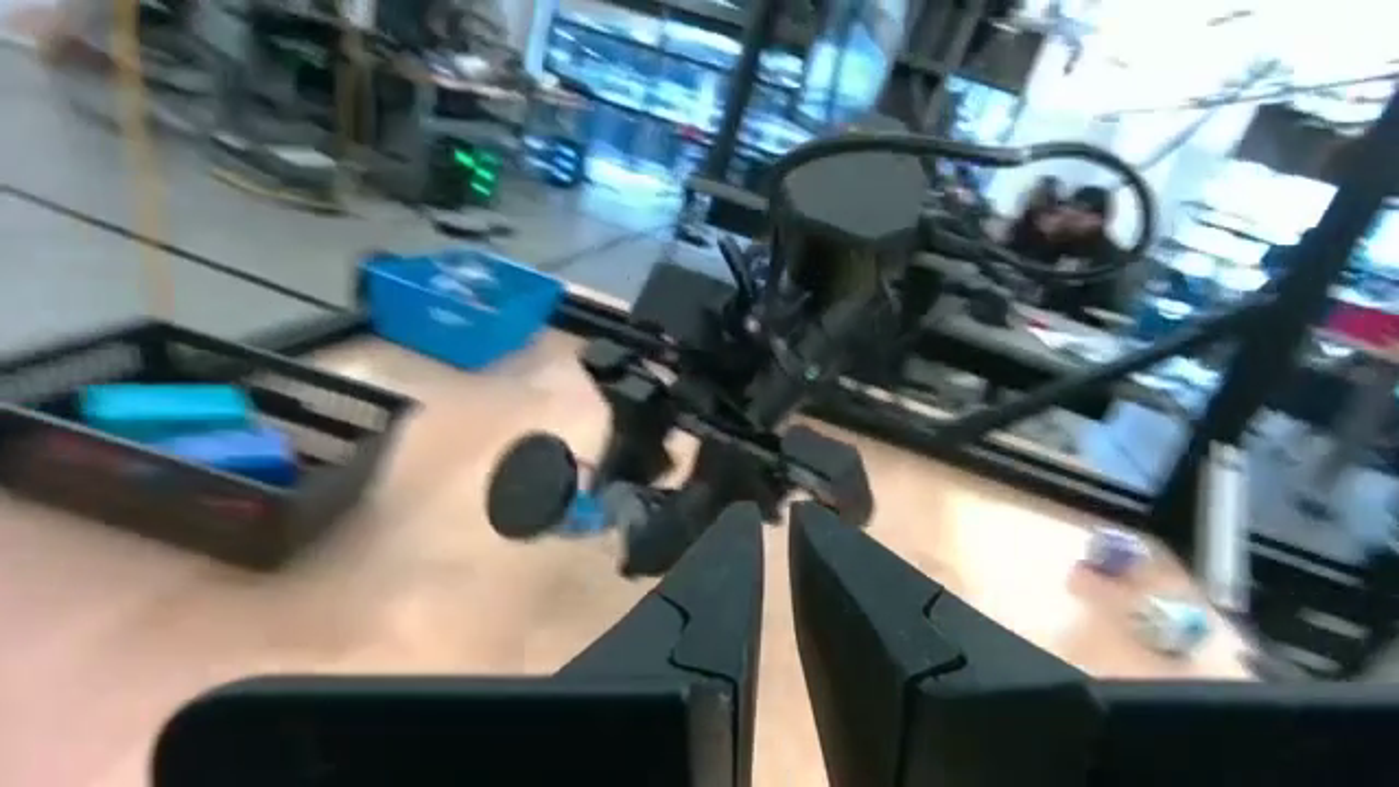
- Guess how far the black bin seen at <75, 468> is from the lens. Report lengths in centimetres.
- 29.1 cm
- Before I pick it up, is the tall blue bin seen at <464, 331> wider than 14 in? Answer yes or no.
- no
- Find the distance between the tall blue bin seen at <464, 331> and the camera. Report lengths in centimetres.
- 54.5 cm
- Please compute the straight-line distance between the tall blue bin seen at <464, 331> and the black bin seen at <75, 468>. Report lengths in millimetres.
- 278 mm
